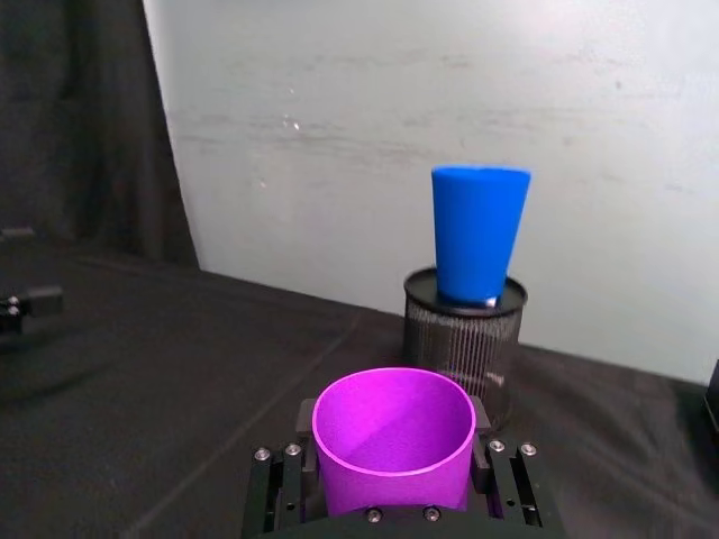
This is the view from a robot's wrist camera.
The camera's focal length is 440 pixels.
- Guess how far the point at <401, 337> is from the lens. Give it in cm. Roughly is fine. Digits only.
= 44
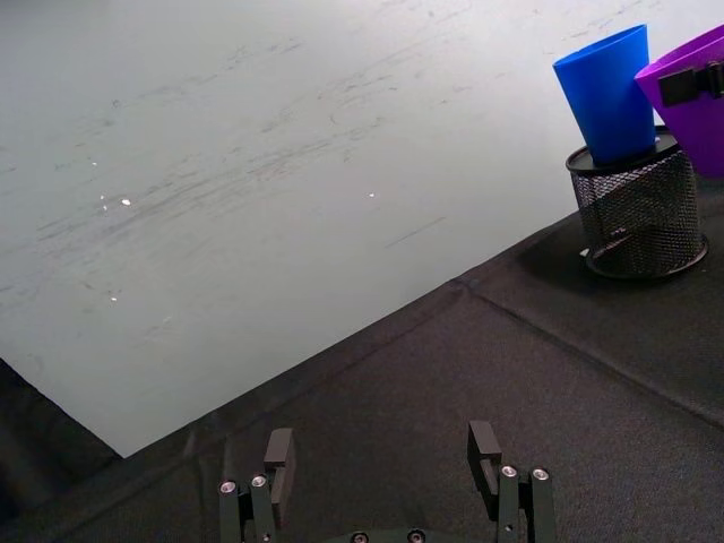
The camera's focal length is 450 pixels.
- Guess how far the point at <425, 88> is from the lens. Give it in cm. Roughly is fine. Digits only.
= 66
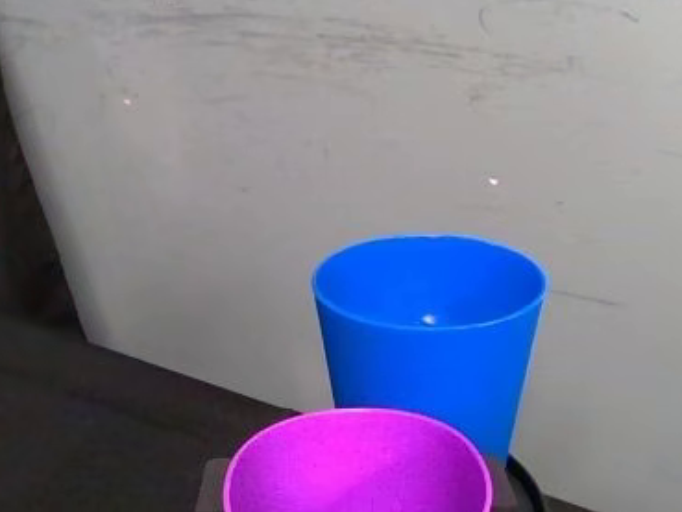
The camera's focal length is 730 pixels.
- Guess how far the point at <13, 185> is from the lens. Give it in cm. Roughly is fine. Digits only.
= 83
